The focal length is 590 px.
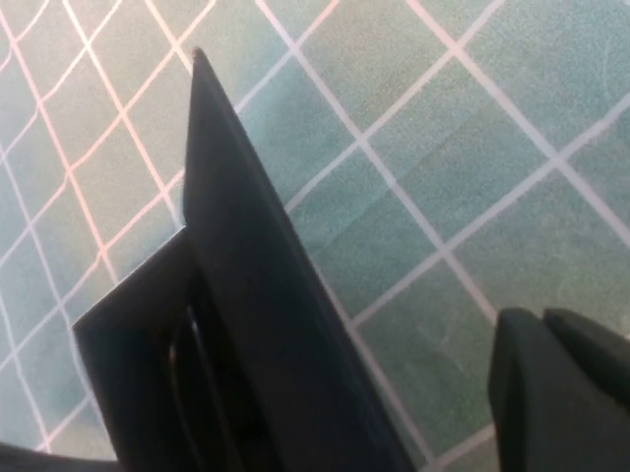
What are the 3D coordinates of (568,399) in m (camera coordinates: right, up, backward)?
(0.036, -0.022, -0.082)

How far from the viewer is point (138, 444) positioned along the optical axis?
0.192m

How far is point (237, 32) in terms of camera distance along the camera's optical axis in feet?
0.813

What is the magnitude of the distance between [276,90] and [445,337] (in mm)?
116

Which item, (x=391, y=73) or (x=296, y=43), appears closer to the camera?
(x=391, y=73)

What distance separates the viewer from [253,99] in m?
0.237

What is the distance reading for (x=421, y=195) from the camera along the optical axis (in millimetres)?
189

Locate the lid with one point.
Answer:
(257, 296)

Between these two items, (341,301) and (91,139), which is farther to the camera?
(91,139)

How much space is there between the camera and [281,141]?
0.226 metres

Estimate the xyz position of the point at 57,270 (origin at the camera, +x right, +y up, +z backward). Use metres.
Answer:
(-0.122, -0.014, -0.291)

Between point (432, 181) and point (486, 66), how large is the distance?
0.039 meters

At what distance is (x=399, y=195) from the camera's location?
0.194 metres

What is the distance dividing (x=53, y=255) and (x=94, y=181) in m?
0.044

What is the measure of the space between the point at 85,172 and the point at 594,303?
23.3 centimetres

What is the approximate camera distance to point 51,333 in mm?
286

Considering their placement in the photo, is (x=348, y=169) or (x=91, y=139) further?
(x=91, y=139)

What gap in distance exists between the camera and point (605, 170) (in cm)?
16.1
